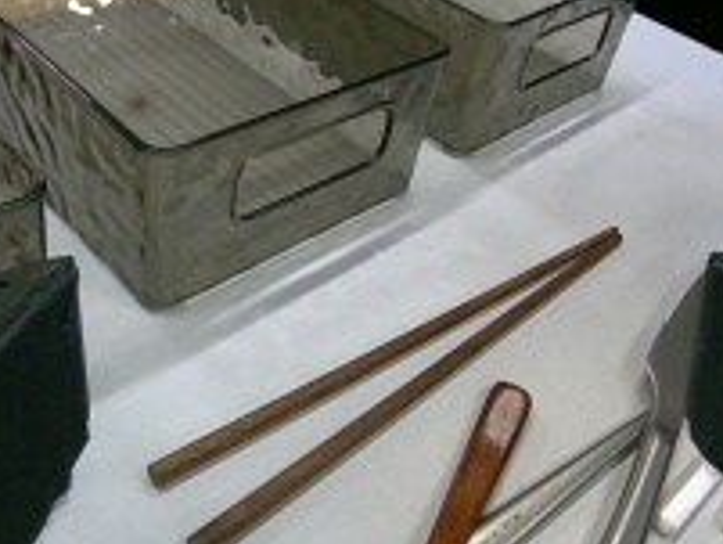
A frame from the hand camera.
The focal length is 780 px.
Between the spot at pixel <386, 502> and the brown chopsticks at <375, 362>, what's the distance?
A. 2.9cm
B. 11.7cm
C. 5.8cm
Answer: C
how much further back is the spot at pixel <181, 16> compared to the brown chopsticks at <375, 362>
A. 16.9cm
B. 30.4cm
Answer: A
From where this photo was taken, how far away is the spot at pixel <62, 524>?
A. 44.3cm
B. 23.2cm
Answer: B
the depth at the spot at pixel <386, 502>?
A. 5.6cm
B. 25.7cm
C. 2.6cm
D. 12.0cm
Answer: B
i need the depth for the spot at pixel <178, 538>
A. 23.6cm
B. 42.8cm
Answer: A
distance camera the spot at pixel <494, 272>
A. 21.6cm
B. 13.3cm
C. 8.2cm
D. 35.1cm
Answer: D
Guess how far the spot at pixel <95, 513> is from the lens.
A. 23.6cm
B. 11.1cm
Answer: A
